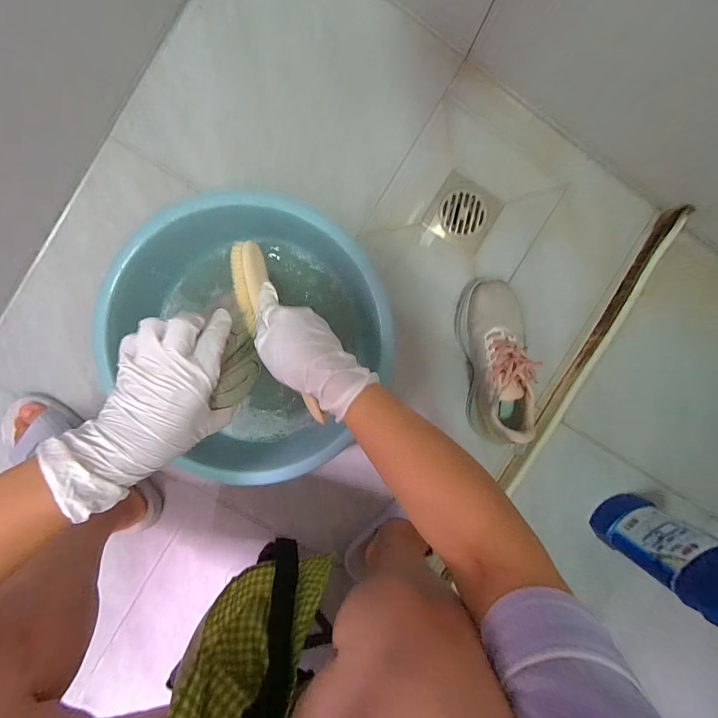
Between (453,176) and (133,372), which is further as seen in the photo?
(453,176)

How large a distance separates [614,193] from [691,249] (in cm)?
23.1

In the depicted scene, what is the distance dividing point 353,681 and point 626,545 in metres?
0.54

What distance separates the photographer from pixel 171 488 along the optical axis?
531 mm

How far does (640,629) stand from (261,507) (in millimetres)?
699

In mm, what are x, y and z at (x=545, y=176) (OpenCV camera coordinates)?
(303, -297, 553)

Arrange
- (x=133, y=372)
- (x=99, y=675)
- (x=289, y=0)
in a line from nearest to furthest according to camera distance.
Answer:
(x=133, y=372), (x=289, y=0), (x=99, y=675)

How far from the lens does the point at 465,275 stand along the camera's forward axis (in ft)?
1.81

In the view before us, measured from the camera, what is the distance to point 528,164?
0.55 m

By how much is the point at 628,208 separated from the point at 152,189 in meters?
0.77

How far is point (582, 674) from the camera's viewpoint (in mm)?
184

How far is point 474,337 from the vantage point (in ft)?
1.67

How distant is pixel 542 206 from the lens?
0.55 meters

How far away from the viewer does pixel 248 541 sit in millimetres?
541

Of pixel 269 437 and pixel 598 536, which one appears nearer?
pixel 269 437

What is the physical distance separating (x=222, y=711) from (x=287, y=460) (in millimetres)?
256

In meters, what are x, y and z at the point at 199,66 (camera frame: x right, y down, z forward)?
(-0.226, -0.413, 0.480)

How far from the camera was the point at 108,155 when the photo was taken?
0.49m

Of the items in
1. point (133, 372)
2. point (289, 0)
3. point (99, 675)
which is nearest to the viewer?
point (133, 372)

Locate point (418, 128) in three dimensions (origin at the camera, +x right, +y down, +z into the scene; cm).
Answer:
(9.2, -35.6, 52.4)

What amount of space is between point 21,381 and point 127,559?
0.31m

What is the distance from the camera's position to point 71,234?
0.50 meters

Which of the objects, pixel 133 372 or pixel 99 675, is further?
pixel 99 675
